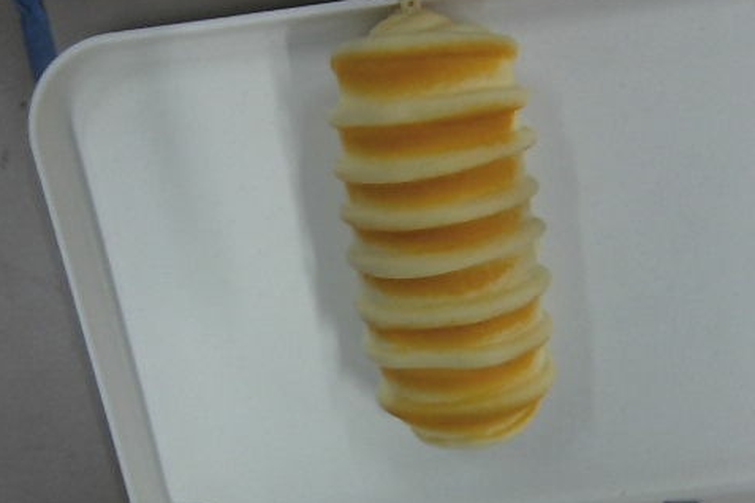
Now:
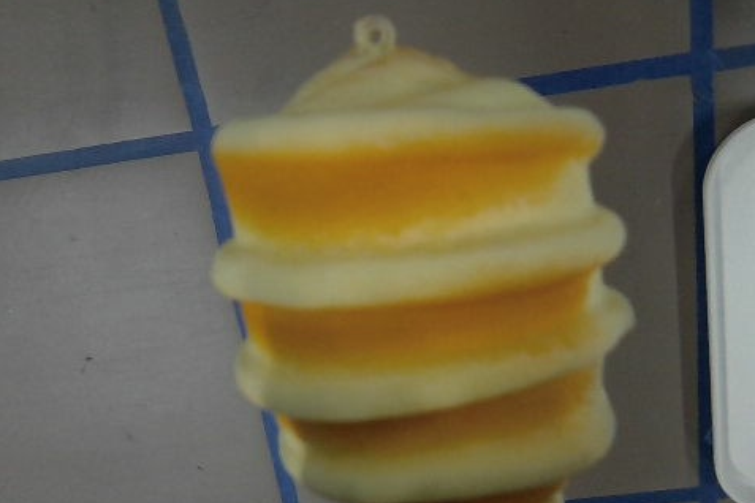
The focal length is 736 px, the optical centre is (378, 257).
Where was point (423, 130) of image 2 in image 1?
moved
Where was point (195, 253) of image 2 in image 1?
out of view
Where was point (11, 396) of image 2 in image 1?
out of view
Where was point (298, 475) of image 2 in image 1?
moved
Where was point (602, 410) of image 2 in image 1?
moved
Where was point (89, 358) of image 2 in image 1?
out of view
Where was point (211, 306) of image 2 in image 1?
out of view
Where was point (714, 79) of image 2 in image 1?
out of view
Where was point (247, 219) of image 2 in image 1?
moved
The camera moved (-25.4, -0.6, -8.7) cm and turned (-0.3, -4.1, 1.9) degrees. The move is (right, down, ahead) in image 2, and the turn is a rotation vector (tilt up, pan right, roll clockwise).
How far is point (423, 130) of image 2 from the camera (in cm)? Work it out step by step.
Same point in image 1: it moved, so can't triangulate
Estimated depth ≈ 9.9 cm
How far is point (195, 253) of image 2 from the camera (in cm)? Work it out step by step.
Same point in image 1: out of view, so can't triangulate
Estimated depth ≈ 38.3 cm
